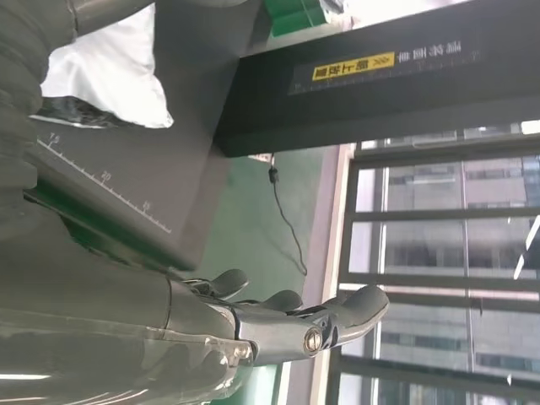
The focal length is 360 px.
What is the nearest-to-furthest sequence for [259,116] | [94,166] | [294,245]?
1. [94,166]
2. [259,116]
3. [294,245]

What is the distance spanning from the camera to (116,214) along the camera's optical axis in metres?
0.326

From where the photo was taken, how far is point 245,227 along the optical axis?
1.854 ft

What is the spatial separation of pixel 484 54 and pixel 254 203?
0.372m

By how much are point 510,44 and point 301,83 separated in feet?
0.690

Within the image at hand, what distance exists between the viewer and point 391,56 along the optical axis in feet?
1.256

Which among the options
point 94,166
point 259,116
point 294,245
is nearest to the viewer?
point 94,166

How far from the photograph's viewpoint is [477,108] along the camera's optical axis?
0.316 metres

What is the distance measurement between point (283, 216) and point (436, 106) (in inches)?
15.43

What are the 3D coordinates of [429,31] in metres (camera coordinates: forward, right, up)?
(0.376, 0.168, 0.180)

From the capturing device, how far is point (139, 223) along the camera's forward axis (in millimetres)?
346

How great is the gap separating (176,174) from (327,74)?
0.202 metres

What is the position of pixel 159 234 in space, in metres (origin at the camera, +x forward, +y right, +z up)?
(0.367, -0.110, -0.033)

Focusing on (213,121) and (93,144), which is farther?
(213,121)

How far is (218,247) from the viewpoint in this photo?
501mm

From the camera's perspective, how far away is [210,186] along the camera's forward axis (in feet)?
1.436

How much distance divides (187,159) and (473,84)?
29.4cm

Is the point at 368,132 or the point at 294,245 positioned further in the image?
the point at 294,245

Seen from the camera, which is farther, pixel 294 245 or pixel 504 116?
pixel 294 245

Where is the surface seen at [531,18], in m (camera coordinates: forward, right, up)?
(0.326, 0.243, 0.172)

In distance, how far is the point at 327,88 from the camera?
15.82 inches

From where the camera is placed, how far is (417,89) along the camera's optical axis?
34.7cm

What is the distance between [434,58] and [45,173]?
1.182ft
